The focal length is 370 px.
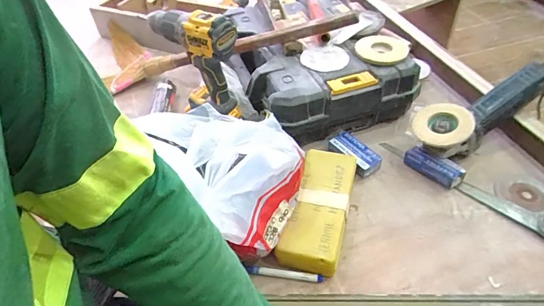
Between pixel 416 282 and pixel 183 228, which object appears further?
pixel 416 282

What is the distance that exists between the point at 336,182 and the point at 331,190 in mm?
21

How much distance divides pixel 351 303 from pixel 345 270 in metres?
0.051

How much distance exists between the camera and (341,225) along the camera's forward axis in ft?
1.825

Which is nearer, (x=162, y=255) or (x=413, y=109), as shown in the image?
(x=162, y=255)

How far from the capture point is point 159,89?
833 mm

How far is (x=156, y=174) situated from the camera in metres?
0.331

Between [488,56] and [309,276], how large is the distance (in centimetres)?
161.7

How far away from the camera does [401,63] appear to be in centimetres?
71.8

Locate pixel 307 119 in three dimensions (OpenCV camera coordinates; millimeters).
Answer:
(66, -62, 683)

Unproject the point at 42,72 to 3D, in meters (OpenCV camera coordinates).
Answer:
(-0.140, -0.049, 0.225)

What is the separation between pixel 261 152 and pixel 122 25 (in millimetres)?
743

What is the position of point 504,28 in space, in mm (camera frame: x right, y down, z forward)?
(1184, -636, 1881)

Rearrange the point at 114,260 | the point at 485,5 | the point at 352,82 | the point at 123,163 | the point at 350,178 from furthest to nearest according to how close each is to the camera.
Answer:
1. the point at 485,5
2. the point at 352,82
3. the point at 350,178
4. the point at 114,260
5. the point at 123,163

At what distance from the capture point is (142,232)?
312 mm

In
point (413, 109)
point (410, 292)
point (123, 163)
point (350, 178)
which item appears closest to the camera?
point (123, 163)

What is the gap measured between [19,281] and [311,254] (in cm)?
36.8

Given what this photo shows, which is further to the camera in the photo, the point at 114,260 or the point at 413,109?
the point at 413,109

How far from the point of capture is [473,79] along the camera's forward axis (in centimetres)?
86.0

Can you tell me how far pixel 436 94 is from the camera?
864 mm

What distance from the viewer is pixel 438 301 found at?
51.2 cm

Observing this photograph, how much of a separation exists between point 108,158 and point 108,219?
60mm

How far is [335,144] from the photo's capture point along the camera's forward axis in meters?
0.712
